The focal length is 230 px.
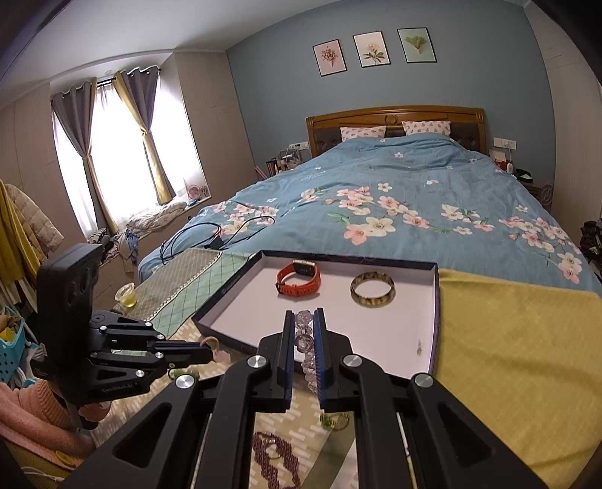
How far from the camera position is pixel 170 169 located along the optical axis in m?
2.290

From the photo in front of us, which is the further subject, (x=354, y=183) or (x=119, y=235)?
(x=119, y=235)

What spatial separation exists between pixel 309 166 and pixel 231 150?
147.5cm

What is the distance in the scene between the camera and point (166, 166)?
2.238 m

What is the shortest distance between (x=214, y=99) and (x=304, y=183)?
6.958ft

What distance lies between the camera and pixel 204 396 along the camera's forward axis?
0.058 metres

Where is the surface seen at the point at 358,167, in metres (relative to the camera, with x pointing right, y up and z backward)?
(0.303, 0.411, -1.163)

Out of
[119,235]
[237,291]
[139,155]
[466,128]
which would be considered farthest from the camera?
[139,155]

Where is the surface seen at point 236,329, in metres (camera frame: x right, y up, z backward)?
(-0.089, -0.115, -0.293)

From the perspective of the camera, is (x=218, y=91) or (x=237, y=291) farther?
(x=218, y=91)

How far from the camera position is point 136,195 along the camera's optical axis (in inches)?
81.06

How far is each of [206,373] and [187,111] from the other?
2671 millimetres

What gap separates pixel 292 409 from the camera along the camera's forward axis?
0.181 meters

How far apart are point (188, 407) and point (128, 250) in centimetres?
223.9

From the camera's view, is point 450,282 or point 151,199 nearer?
point 450,282

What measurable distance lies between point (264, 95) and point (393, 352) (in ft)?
9.694

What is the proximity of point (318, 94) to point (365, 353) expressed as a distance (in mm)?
2540

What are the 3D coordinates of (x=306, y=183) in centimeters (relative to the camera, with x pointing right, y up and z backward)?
(2.8, 31.0, -114.5)

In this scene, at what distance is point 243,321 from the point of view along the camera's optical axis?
306 millimetres

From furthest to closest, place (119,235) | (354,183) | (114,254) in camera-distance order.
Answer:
(119,235) → (114,254) → (354,183)

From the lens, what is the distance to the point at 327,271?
363 mm

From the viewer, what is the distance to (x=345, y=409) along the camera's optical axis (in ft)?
0.196

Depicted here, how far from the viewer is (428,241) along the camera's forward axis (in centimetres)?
50.6
